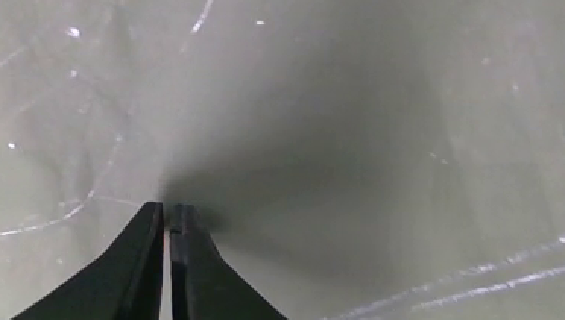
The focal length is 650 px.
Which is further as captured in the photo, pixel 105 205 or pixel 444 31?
pixel 105 205

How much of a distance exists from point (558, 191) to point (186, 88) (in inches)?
3.07

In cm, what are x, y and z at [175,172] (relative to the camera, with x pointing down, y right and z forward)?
(0.3, -2.5, 14.8)

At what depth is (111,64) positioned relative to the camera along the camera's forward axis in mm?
141

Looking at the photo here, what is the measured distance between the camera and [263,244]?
0.15 m

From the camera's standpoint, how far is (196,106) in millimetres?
142

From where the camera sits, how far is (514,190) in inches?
5.44

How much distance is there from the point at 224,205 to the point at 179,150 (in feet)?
0.05

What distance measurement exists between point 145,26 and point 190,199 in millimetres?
41

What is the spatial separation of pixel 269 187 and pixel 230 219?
1.2 cm

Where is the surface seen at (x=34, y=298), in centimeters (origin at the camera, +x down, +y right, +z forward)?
(3.7, -6.6, 16.7)

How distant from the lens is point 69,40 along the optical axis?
0.460 feet

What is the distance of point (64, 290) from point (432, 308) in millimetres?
88

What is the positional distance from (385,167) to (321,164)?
0.01m

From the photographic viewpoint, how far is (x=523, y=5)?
4.95 inches

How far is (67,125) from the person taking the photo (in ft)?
0.48

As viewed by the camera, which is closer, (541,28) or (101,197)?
(541,28)

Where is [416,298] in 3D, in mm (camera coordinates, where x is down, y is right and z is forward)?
(30, 29, 150)

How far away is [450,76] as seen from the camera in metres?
0.13

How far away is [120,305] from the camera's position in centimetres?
8.8
